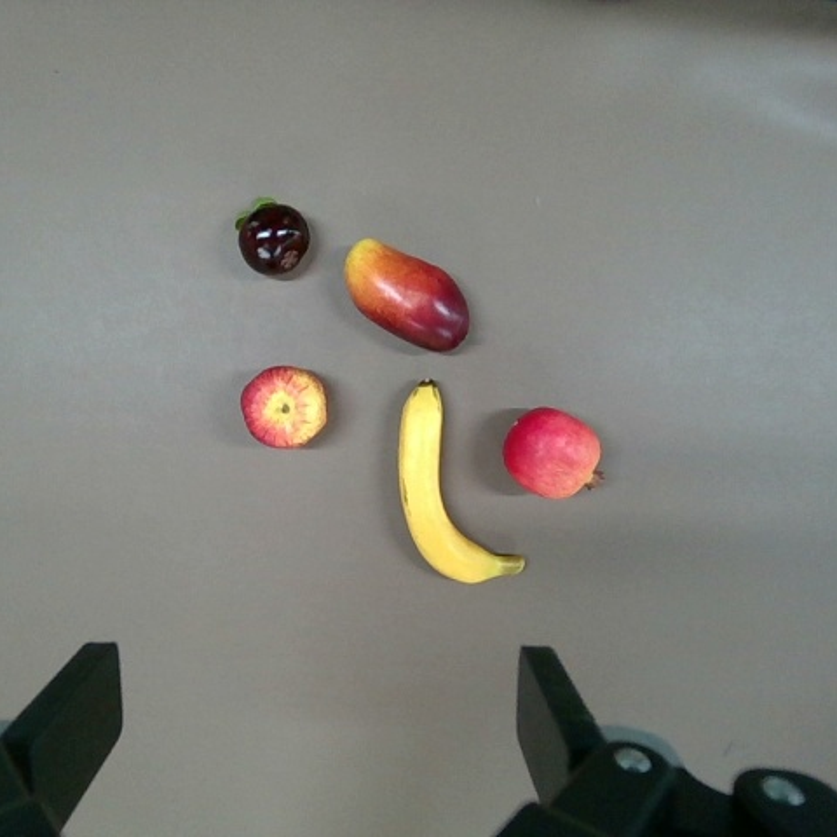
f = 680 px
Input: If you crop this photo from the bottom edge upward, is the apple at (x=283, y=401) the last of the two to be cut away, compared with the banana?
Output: yes
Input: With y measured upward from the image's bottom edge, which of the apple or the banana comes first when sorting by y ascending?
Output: the banana
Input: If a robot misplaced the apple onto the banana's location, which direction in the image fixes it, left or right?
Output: left
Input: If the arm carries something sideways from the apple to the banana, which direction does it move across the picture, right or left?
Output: right
